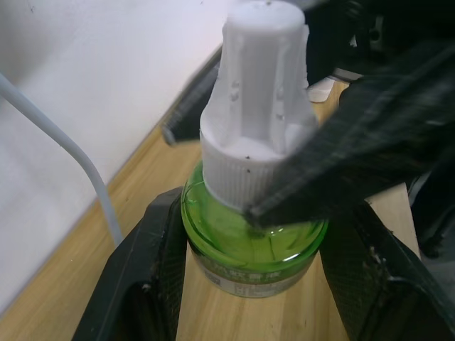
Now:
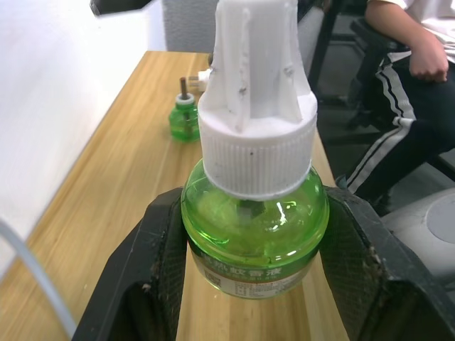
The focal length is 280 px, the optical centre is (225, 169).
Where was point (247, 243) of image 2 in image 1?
moved
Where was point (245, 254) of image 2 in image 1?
moved
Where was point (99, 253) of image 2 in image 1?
hidden
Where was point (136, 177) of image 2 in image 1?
hidden
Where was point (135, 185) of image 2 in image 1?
hidden
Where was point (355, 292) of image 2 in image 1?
on the gripper
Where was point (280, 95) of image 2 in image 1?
moved
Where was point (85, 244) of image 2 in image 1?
hidden
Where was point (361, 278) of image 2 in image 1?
on the gripper
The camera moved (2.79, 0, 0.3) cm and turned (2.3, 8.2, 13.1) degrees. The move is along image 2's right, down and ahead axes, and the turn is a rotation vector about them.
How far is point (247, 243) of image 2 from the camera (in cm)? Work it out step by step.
In image 1: it moved, so can't triangulate
Depth by eye ≈ 6.9 cm
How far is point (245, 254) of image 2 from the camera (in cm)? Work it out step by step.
In image 1: it moved, so can't triangulate
Depth by eye ≈ 6.9 cm
